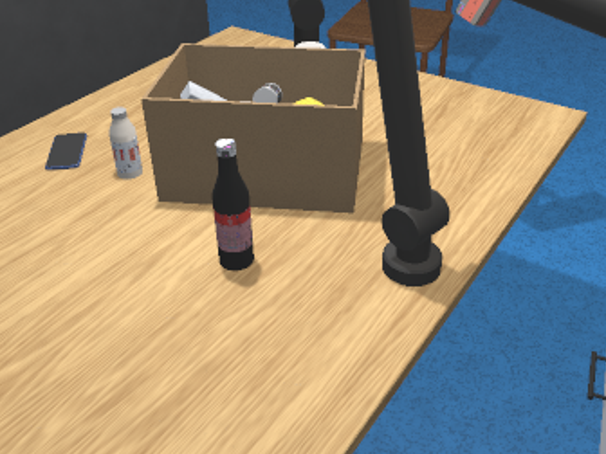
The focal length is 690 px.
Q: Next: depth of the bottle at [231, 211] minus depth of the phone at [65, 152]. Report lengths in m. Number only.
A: -0.39
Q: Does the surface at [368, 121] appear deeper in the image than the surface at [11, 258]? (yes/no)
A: Yes
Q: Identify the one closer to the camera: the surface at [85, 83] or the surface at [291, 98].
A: surface at [291, 98]
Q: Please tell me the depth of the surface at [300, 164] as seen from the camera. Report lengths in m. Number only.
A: 1.24
